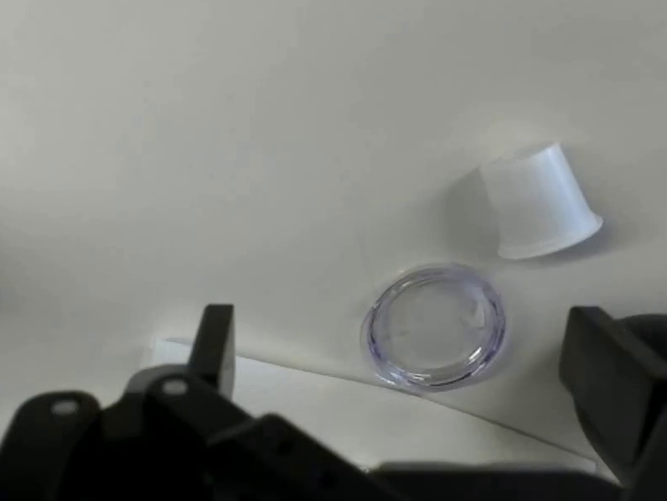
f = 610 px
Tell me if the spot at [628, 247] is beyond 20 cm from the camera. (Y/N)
Y
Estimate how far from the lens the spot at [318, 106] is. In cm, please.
Around 31.2 cm.
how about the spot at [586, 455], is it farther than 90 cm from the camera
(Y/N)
N
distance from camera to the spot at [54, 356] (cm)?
About 36.2 cm from the camera.
